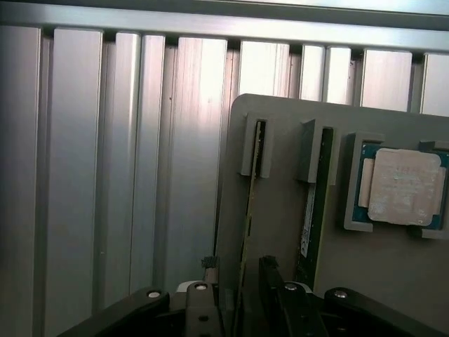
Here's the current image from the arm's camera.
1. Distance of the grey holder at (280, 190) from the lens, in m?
0.172 m
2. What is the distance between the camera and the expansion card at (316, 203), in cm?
15.5 cm
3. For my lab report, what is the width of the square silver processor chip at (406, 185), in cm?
4.3 cm
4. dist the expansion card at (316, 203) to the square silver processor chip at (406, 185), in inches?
2.2 in
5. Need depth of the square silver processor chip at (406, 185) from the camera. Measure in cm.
15.9 cm
